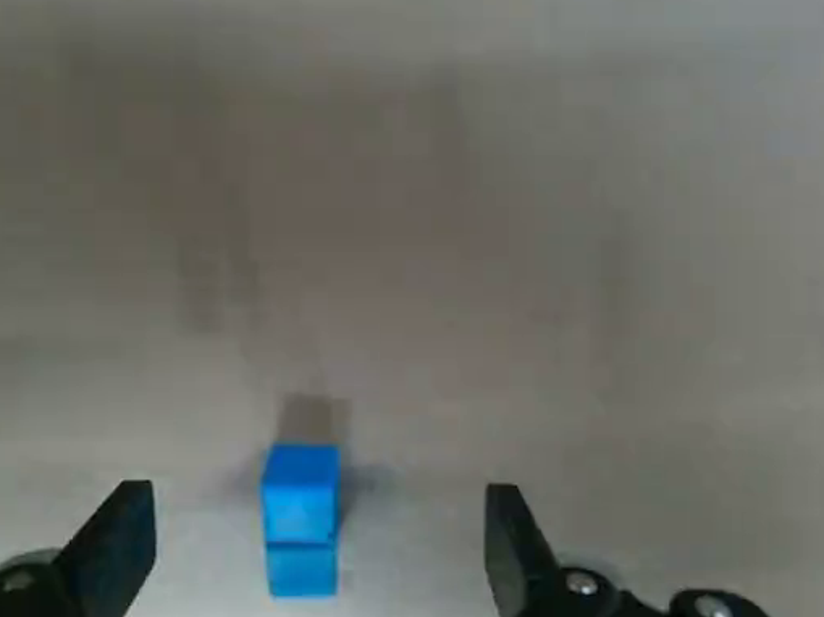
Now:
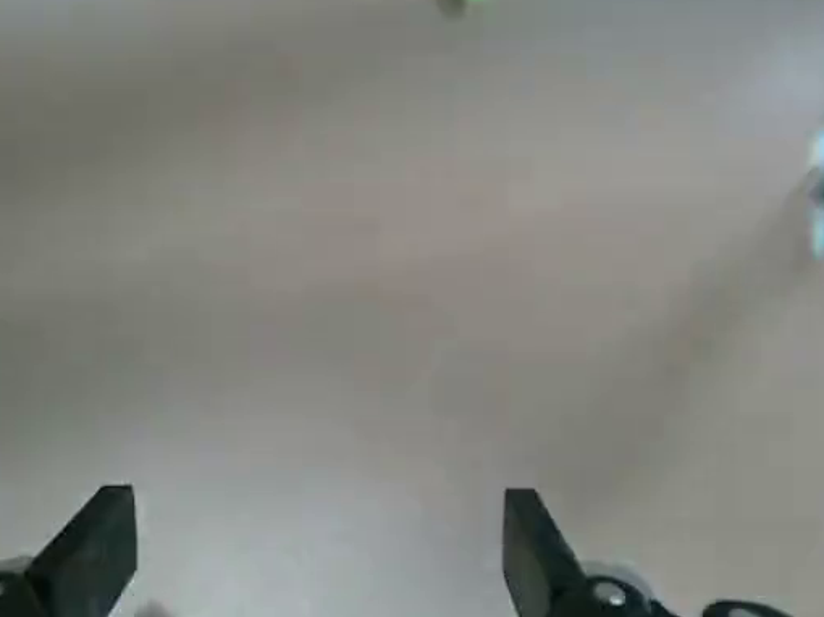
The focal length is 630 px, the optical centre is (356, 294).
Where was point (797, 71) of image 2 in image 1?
out of view
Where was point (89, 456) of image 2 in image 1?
[191, 331]
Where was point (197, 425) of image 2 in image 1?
[422, 329]
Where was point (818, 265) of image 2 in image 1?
out of view
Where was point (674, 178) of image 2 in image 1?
out of view
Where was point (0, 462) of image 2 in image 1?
[20, 296]
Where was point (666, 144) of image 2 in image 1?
out of view
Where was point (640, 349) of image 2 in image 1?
out of view
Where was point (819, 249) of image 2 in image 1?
out of view
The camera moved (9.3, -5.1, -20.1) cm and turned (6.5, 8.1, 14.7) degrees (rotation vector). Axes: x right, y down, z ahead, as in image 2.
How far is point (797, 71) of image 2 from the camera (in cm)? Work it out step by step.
In image 1: out of view, so can't triangulate
Depth ≈ 38.7 cm
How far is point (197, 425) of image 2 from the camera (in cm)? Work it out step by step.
In image 1: (422, 329)
Lens distortion: small
Without the rotation = (422, 329) rotated by (-6.5, -8.1, -14.7) degrees = (350, 394)
Shift in x = 350 − 197 = 153 px
Pixels from centre = 350 − 356 = -6 px
Depth = (focal length × move right − pixels from centre × move ahead) ÷ shift = (630 × 9.3 − (-6) × (-20.1)) ÷ 153 = (5859 − 120.6) ÷ 153 = 5738.4 ÷ 153 = 37.5 cm
